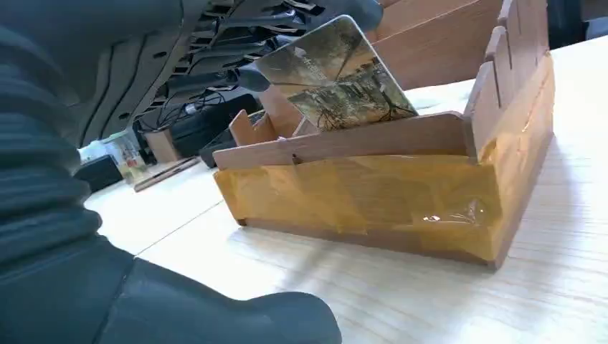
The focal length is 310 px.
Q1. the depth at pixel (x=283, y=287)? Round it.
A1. Somewhere near 16 cm.

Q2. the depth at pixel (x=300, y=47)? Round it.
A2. Somewhere near 12 cm.

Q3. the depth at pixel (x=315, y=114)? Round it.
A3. Somewhere near 15 cm.

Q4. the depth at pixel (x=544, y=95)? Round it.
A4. Somewhere near 19 cm.

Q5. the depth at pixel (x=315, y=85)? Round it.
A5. Somewhere near 13 cm.

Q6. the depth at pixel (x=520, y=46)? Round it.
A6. Somewhere near 15 cm.

